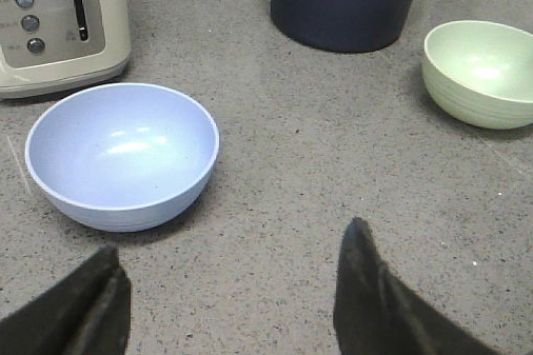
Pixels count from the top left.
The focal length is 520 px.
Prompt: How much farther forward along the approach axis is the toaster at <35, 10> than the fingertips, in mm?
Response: 335

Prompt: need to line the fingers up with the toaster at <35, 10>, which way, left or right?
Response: left

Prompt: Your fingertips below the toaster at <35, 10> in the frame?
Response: yes

